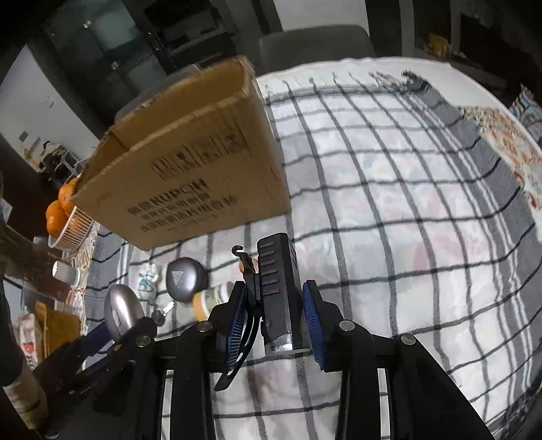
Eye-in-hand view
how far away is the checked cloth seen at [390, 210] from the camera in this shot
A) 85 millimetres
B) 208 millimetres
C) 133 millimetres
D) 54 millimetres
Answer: B) 208 millimetres
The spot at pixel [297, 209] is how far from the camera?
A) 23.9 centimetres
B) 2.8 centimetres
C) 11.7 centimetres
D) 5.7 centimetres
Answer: A) 23.9 centimetres
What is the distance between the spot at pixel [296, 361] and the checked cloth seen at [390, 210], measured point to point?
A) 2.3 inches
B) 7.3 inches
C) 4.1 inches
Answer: B) 7.3 inches
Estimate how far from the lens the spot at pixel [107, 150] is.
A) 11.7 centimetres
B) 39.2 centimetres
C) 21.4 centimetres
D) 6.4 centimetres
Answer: C) 21.4 centimetres
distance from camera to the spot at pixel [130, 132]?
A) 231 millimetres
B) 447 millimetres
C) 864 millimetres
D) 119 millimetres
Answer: A) 231 millimetres
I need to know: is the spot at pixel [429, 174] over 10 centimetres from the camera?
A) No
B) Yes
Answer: B) Yes
